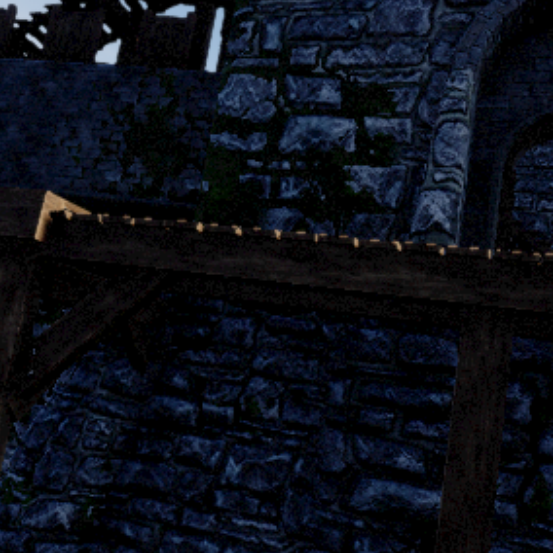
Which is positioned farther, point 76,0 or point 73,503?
point 76,0

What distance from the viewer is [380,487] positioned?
249 inches

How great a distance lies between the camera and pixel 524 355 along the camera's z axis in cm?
642

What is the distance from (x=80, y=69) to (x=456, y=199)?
7972mm

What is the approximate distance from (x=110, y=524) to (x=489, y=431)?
4642 mm

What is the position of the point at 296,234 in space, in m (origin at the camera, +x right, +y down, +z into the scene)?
(0.18, -0.32, 4.76)

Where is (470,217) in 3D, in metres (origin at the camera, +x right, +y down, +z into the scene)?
(2.59, -0.78, 8.06)

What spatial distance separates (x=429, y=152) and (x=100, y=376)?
15.5 ft

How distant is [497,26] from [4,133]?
352 inches

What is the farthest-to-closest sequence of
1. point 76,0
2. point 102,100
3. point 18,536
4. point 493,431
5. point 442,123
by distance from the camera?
point 76,0, point 102,100, point 442,123, point 18,536, point 493,431

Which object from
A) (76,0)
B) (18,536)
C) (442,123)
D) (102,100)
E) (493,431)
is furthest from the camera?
(76,0)

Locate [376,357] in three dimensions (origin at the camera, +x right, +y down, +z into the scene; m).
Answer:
(1.15, 0.90, 6.85)

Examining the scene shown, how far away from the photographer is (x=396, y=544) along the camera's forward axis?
6.14 meters

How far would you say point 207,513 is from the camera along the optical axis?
22.3 ft

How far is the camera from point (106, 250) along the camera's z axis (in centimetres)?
533

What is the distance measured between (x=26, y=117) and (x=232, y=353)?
728 centimetres

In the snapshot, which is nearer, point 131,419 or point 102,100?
point 131,419

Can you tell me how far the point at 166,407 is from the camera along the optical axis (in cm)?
732

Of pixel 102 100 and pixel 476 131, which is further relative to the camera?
pixel 102 100

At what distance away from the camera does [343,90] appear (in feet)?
26.7

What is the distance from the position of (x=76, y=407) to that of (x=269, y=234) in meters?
3.82

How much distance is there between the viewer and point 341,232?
7.75m

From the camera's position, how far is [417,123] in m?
7.72
